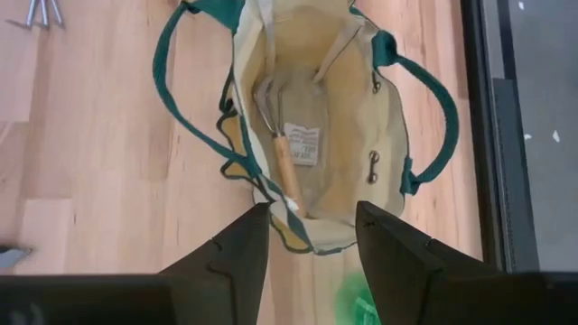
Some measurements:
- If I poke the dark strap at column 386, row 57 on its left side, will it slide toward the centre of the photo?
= no
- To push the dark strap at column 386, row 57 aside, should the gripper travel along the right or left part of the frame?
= right
